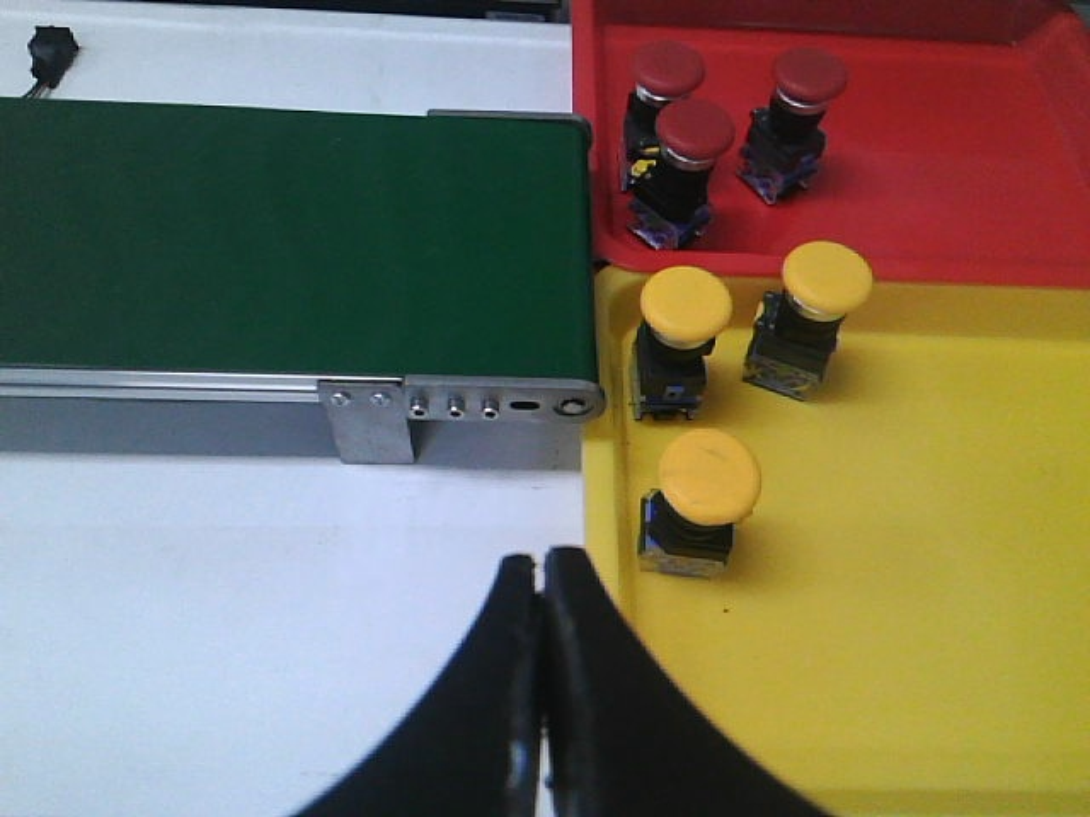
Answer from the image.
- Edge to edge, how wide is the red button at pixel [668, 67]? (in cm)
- 3.5 cm
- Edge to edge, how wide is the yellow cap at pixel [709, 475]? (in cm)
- 3.6 cm
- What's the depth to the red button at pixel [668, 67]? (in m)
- 0.418 m
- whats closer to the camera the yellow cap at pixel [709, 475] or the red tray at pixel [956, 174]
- the yellow cap
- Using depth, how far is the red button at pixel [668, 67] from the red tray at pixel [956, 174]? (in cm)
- 20.0 cm
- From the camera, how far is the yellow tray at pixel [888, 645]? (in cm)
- 34.7 cm
